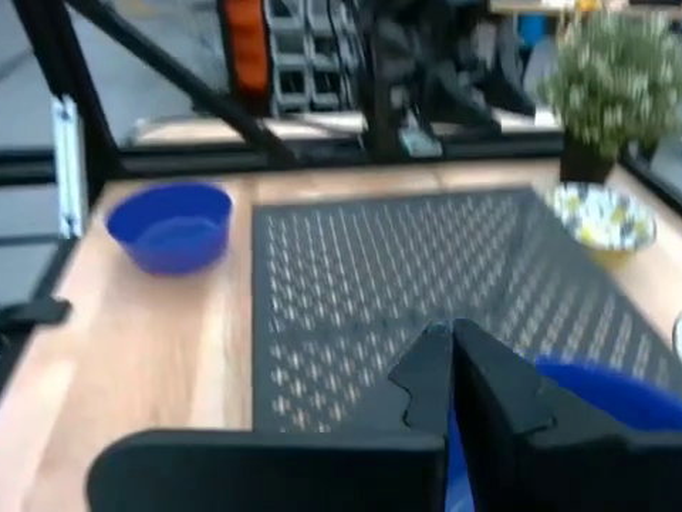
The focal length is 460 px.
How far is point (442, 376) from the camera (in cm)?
7.3
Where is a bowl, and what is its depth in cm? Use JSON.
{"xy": [166, 225], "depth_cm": 50.6}
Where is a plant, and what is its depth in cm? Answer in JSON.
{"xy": [618, 87], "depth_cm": 50.5}
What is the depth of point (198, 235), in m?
0.503
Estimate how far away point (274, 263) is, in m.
0.275
